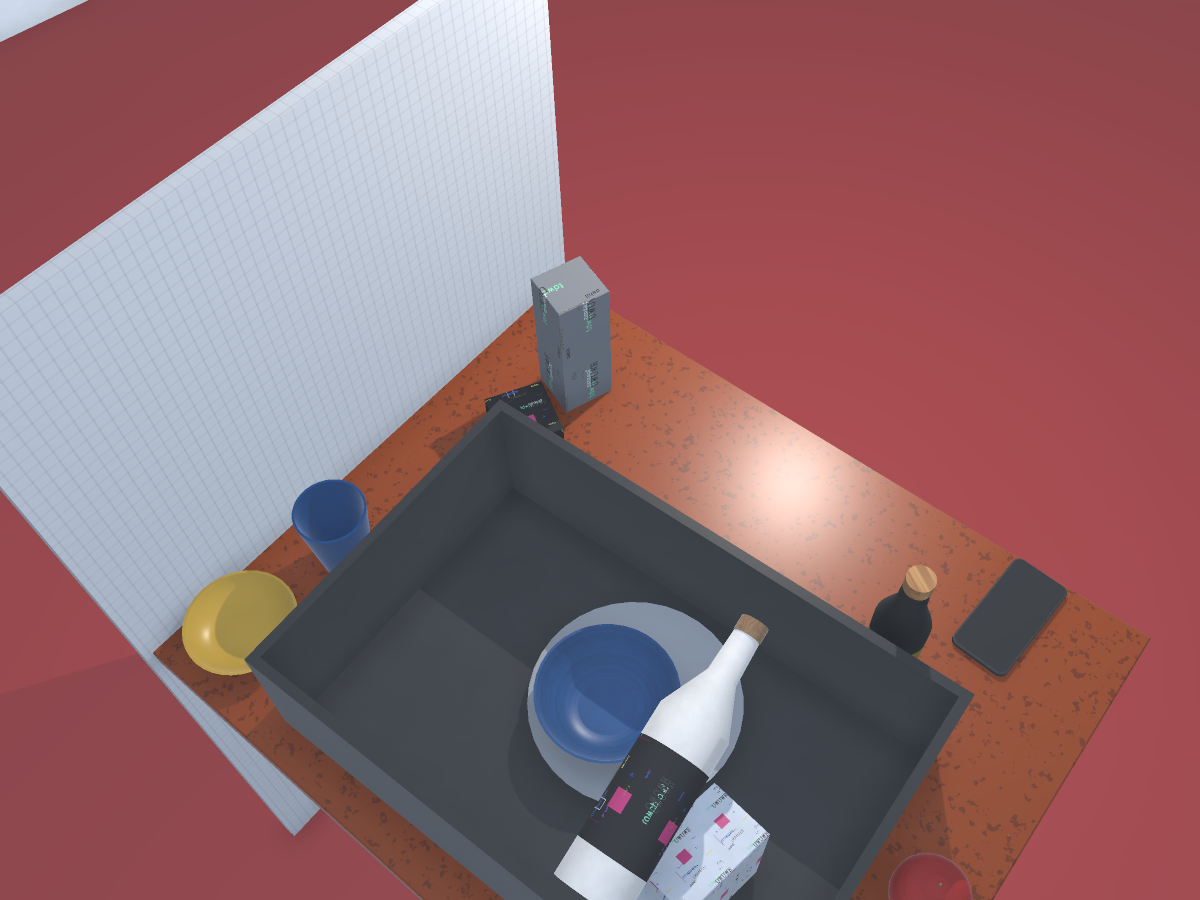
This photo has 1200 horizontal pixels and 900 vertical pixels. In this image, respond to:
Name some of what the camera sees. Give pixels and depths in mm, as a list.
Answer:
- phone (1009, 617): 1357 mm
- box (708, 852): 1125 mm

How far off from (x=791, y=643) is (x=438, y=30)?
2.445ft

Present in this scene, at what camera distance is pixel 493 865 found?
1084 millimetres

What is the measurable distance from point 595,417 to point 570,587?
252mm

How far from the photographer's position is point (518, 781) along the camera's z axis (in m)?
1.267

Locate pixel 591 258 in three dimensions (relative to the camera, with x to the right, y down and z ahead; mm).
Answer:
(-19, -438, 2677)

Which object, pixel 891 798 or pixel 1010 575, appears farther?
pixel 1010 575

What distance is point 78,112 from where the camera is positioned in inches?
117.89

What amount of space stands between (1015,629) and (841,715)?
0.233 m

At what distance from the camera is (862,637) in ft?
3.852

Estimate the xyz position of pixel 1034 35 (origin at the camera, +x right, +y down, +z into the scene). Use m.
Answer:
(1.145, -1.092, 3.086)

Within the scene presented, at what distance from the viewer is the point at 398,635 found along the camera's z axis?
1.366m

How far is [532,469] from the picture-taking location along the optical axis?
1398 millimetres

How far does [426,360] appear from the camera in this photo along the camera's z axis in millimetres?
1501

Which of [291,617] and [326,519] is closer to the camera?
[291,617]

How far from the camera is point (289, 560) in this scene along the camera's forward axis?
1.428 m

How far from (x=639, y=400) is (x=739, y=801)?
542mm

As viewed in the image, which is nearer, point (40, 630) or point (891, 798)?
point (891, 798)
